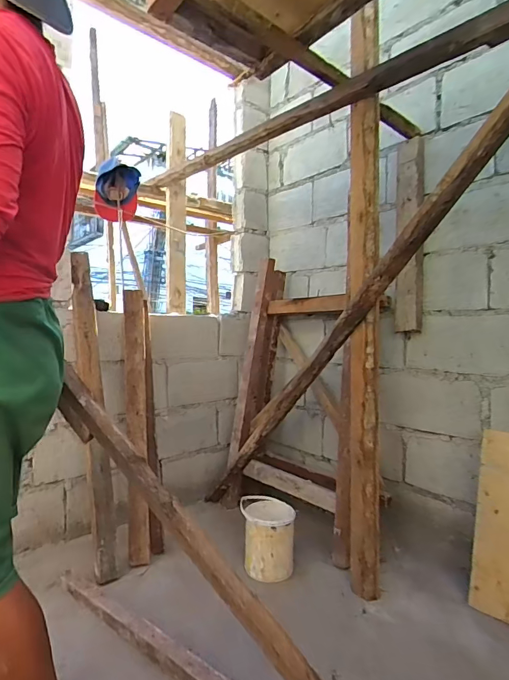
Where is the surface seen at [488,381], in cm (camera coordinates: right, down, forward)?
(80.5, 14.3, 140.0)

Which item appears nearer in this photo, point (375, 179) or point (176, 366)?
point (375, 179)

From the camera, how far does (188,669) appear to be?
3.142 ft

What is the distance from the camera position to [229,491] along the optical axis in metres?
1.884

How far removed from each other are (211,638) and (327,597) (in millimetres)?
402

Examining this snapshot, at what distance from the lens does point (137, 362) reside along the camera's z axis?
5.280ft

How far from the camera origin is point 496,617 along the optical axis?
126.4 cm

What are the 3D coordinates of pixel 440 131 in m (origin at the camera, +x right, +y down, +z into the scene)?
(0.712, -0.793, 1.553)

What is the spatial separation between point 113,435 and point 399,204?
1.363m

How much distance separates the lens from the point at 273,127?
58.69 inches

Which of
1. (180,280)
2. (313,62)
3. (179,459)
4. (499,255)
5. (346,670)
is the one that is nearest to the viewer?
(346,670)

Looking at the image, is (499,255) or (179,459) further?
(179,459)

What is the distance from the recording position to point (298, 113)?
4.571ft

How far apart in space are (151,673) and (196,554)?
1.673 feet

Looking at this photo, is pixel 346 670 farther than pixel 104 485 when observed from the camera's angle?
No

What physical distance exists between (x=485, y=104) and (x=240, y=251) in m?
1.173

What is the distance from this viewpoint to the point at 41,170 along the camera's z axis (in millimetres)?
632

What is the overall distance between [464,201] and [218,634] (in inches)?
62.52

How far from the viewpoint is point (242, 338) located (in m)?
2.115

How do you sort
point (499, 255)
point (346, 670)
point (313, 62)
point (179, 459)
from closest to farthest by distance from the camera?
point (346, 670) < point (313, 62) < point (499, 255) < point (179, 459)

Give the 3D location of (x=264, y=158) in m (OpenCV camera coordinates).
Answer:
(0.057, -0.978, 2.193)

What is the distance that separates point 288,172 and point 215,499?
1684mm

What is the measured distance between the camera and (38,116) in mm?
590
